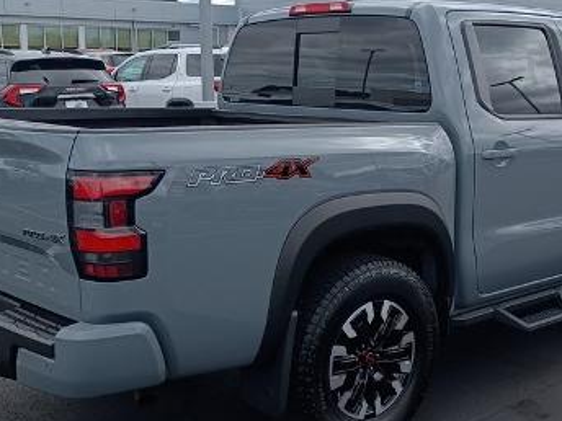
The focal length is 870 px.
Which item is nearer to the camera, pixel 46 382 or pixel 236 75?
pixel 46 382

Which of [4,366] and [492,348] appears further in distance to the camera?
[492,348]

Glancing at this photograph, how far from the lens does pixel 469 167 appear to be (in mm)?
3949

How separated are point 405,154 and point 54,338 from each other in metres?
1.63

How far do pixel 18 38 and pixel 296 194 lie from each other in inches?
1832

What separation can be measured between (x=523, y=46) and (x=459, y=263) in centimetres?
126

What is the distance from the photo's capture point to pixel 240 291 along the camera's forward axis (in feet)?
10.5

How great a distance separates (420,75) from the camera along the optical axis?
160 inches

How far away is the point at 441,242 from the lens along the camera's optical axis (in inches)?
152

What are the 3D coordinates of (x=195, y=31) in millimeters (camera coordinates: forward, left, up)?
(54855, 5311, 11133)

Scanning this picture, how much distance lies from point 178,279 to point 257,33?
2.40 meters

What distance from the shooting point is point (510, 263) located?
424 cm

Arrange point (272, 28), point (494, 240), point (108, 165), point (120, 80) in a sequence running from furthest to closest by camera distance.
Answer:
point (120, 80) → point (272, 28) → point (494, 240) → point (108, 165)

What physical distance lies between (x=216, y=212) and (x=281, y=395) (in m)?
0.81

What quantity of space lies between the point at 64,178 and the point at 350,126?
3.94ft

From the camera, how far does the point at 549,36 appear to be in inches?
181

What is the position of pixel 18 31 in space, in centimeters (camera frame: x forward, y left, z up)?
(4663, 1369, 936)

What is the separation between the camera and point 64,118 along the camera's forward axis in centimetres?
477

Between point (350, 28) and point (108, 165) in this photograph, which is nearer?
point (108, 165)

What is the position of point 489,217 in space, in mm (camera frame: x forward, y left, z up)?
(4093, -990, -35)

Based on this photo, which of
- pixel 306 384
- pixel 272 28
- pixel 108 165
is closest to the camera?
pixel 108 165

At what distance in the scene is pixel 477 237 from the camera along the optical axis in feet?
13.3

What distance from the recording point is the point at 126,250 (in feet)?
9.59
